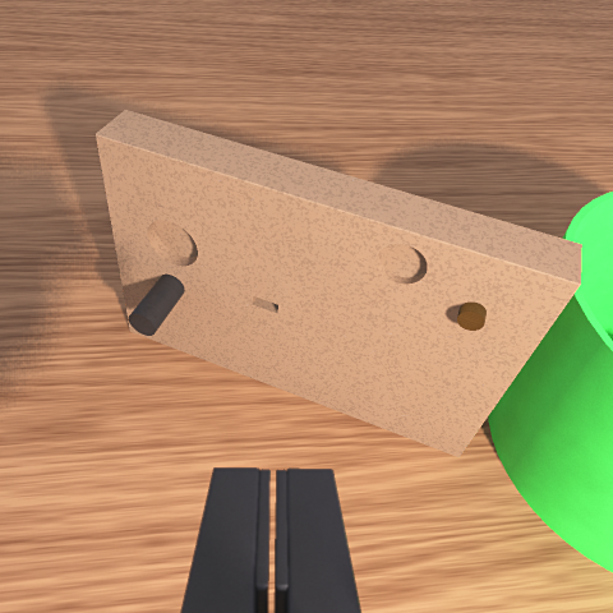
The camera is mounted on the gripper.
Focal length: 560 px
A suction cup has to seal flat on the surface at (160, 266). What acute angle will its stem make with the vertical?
~89 deg
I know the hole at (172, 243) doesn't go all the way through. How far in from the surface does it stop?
~8 millimetres
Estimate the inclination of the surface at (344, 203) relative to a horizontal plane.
~1 deg
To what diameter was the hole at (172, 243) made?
~30 millimetres
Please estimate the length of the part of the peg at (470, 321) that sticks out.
~6 millimetres
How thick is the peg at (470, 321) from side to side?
~12 millimetres
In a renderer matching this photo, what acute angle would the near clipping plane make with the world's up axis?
~47 deg
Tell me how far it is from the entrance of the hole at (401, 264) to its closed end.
~4 millimetres
